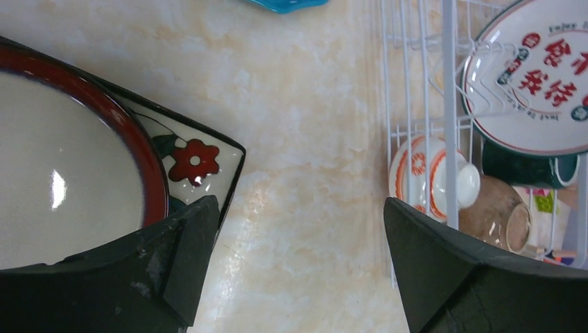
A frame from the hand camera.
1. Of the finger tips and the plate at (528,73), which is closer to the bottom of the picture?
The finger tips.
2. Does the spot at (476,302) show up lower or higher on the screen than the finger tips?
Lower.
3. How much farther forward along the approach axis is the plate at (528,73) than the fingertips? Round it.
25 cm.
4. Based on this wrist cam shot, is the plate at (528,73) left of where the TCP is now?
No.
